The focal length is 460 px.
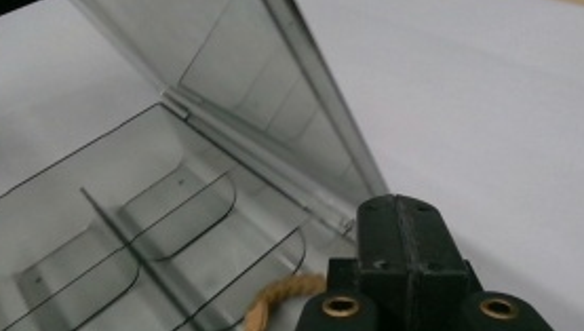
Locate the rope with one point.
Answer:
[258, 319]

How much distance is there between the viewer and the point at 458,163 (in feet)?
0.81

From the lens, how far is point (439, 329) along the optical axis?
73 millimetres

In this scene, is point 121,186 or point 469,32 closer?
point 121,186

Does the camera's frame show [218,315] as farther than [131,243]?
No

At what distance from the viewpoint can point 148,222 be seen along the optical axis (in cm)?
26.9

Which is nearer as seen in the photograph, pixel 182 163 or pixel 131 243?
pixel 131 243

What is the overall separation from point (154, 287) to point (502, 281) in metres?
0.17

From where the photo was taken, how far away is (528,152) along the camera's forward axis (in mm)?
239

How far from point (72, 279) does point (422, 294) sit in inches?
9.00

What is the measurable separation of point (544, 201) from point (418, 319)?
0.574 feet

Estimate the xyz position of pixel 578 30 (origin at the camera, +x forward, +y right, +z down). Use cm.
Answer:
(31.2, 20.5, -9.7)

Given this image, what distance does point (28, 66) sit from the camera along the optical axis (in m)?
0.46

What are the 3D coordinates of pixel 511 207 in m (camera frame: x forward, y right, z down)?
(0.216, 0.109, 0.021)

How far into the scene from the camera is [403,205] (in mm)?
103

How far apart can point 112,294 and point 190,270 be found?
0.04m

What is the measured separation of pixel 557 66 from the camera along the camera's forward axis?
28.7cm

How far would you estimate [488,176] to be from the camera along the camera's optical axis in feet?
0.77
